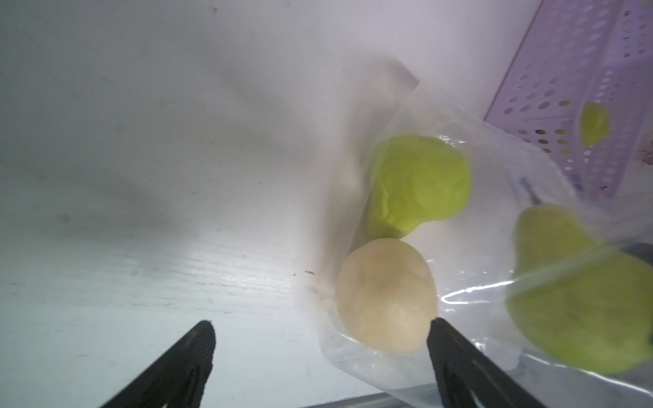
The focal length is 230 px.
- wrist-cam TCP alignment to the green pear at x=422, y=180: 6.6 centimetres right, 3.1 centimetres up.
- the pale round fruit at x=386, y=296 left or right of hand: Right.
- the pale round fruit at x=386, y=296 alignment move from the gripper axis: 3.9 centimetres right, 2.4 centimetres down.
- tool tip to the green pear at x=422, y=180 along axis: 7.9 centimetres.
